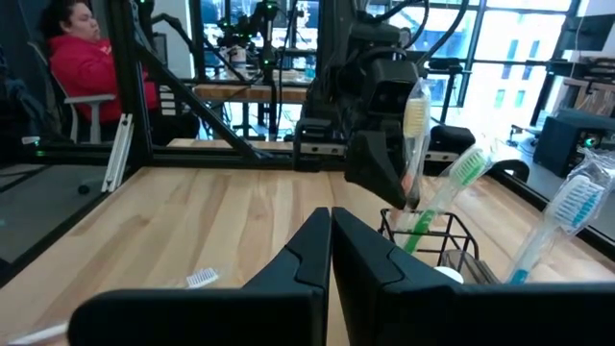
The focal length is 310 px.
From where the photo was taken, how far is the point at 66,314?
0.957 ft

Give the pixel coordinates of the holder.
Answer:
(452, 235)

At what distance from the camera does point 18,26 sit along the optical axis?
2.359m

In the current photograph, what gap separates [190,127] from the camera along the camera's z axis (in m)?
1.657

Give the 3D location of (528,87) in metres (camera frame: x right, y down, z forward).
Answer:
(2.988, -1.094, 4.148)

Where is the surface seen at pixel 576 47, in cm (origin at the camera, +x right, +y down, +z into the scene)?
(276.7, -124.8, 317.2)

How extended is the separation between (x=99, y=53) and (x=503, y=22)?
4.529 metres

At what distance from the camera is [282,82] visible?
164.8 centimetres

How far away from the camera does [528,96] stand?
4.139m

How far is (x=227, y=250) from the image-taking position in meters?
0.393

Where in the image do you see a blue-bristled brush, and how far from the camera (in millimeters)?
(568,211), 174 millimeters

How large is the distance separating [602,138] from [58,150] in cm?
360.8

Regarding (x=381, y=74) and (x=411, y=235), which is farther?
(x=381, y=74)

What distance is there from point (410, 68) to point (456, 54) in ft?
15.179

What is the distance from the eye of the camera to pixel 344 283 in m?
0.087

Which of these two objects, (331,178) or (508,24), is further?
(508,24)

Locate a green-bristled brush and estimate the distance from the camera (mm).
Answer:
(452,183), 218 mm

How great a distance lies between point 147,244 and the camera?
0.395m

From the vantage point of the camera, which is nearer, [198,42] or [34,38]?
[198,42]

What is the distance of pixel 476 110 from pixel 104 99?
14.385ft
